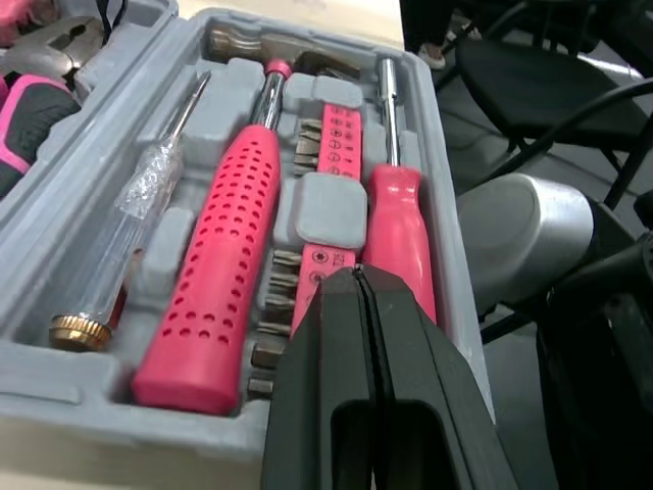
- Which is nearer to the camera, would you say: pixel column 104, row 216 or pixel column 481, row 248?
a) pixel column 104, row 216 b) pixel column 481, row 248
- a
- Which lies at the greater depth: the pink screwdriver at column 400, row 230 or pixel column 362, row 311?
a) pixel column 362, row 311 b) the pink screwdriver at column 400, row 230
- b
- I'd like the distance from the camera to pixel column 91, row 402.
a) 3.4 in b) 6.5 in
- a
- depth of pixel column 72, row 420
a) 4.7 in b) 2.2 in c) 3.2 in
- c
